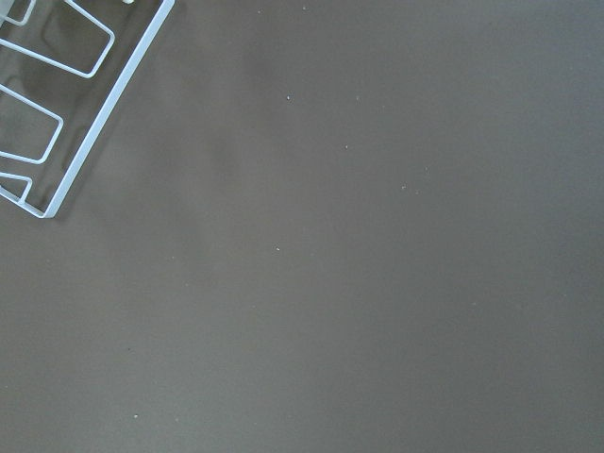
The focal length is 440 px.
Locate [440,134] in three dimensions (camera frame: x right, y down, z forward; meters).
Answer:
(0.118, -0.081, 0.376)

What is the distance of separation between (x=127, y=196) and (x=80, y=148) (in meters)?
0.059

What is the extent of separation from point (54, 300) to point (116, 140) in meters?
0.156

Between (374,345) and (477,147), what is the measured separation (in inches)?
7.60

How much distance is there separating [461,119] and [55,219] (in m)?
0.369

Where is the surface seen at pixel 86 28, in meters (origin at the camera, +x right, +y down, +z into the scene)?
(-0.190, -0.176, 0.384)

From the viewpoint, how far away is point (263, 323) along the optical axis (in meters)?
0.390

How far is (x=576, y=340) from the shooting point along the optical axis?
1.238ft

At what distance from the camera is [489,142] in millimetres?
375

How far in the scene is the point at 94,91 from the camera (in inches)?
15.23

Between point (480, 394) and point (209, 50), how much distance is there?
0.383m

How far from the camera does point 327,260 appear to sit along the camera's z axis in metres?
0.385

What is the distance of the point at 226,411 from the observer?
15.56 inches

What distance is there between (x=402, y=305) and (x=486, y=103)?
18.7 centimetres

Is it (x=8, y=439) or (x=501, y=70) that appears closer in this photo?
(x=501, y=70)

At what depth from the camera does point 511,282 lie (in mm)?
378

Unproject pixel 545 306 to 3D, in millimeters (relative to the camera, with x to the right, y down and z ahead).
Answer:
(209, 67, 378)

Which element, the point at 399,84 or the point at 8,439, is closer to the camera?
the point at 399,84

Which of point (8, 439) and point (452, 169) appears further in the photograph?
point (8, 439)

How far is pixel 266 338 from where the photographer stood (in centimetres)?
39.1

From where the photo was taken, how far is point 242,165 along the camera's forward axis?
38.5cm
